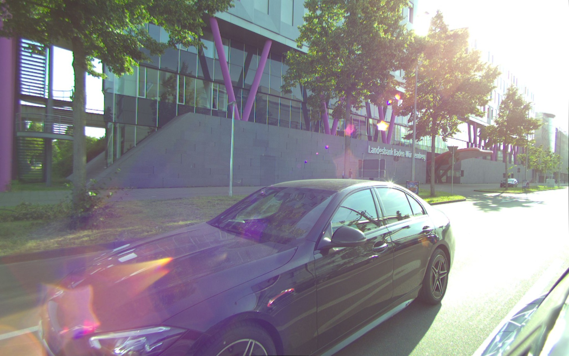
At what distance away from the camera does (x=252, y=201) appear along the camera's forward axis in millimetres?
3436

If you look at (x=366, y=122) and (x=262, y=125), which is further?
(x=366, y=122)

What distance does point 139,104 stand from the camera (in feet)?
65.6

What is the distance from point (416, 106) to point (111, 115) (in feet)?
66.4

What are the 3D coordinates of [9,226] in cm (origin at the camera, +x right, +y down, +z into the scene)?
(-611, 112, 664)

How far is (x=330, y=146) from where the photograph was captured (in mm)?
29247

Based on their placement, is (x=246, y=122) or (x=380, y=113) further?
(x=380, y=113)

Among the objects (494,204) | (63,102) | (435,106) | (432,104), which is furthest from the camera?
(63,102)

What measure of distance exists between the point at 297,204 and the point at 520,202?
64.0 feet

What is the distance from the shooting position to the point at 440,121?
20.2 m

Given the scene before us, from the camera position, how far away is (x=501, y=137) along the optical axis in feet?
109

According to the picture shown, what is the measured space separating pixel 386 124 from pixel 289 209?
37.4 m

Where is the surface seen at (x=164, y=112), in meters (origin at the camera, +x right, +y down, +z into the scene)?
(-8.29, -4.23, 21.02)

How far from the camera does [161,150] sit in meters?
18.7

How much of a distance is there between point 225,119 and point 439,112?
50.0 ft

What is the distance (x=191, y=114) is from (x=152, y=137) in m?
2.97

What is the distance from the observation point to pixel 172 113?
2146 cm

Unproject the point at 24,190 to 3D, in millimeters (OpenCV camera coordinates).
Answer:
(-12858, 760, 14739)

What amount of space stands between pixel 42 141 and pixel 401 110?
23.9 metres

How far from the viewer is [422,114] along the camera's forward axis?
22223 mm

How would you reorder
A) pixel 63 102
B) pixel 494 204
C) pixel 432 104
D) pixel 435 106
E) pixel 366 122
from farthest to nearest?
pixel 366 122 > pixel 63 102 > pixel 432 104 > pixel 435 106 > pixel 494 204

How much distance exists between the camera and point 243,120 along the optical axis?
22.7m

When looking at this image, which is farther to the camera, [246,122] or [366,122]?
[366,122]
